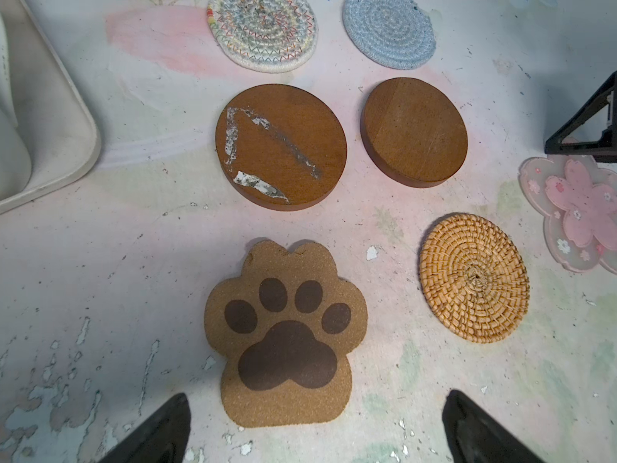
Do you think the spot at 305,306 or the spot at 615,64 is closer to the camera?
The spot at 305,306

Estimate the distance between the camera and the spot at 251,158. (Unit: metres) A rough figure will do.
~0.21 metres

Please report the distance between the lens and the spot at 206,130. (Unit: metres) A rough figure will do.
~0.22 metres

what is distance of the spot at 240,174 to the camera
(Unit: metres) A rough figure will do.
~0.21 metres

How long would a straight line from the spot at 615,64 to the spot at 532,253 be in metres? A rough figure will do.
~0.33 metres

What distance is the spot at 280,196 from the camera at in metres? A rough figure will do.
~0.21 metres

